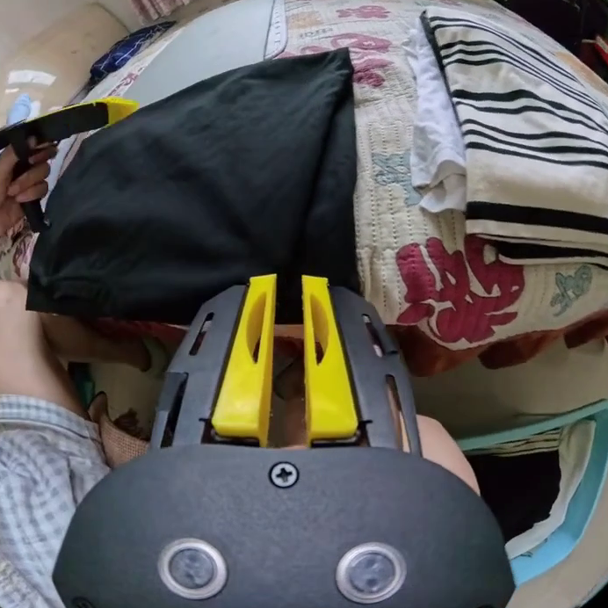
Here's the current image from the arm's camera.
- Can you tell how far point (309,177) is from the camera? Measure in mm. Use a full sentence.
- The depth of point (309,177) is 259 millimetres.
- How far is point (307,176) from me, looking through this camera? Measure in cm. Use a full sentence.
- The estimated depth of point (307,176) from the camera is 26.0 centimetres.
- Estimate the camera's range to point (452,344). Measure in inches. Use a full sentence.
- From where the picture was taken, point (452,344) is about 11.1 inches away.
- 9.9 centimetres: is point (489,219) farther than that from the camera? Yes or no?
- Yes.
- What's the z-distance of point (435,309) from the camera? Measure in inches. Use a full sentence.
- Point (435,309) sits 9.6 inches from the camera.
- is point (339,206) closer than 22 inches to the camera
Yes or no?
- Yes.
